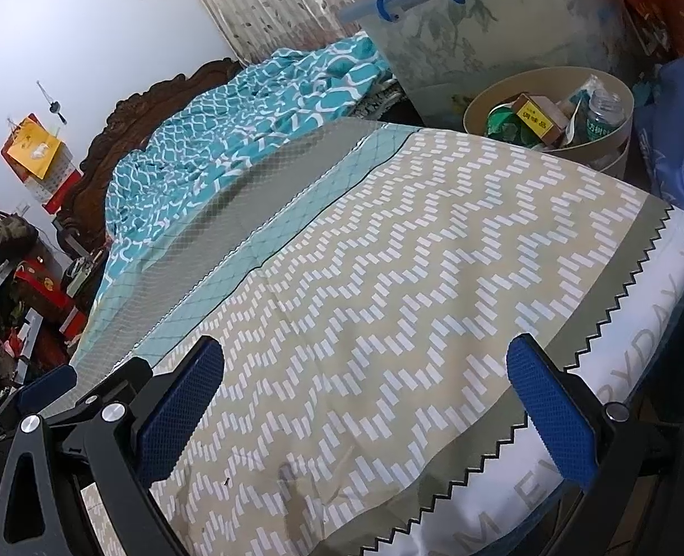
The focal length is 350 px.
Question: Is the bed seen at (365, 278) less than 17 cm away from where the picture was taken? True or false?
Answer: False.

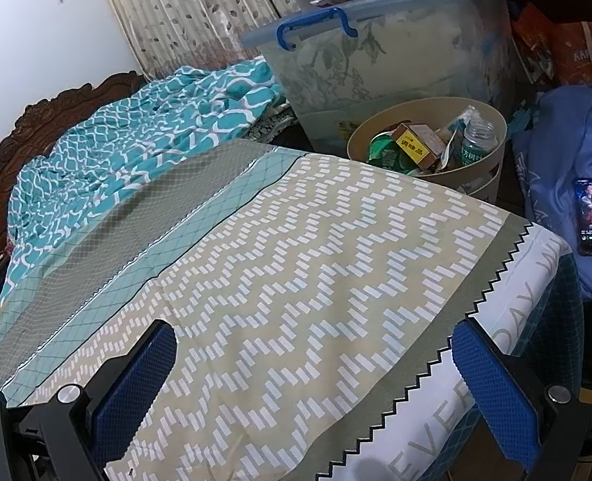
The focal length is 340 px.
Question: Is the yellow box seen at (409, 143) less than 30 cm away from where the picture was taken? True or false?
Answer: False.

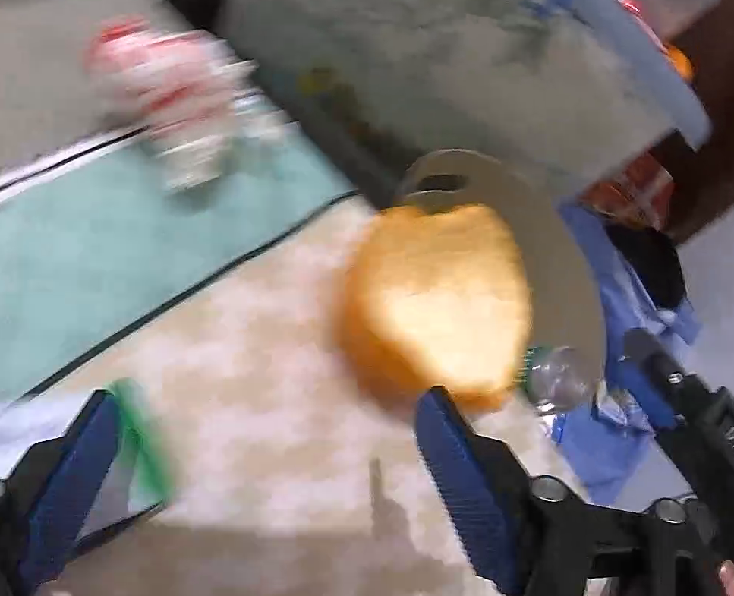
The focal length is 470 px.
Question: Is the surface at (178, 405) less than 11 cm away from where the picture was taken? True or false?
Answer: False.

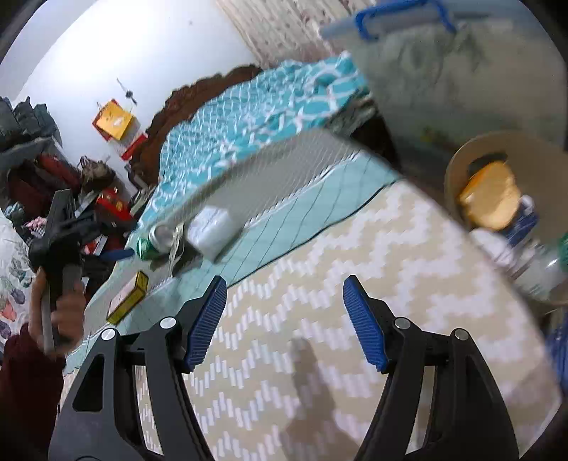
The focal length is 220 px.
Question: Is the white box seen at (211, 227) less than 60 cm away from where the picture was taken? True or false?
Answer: True.

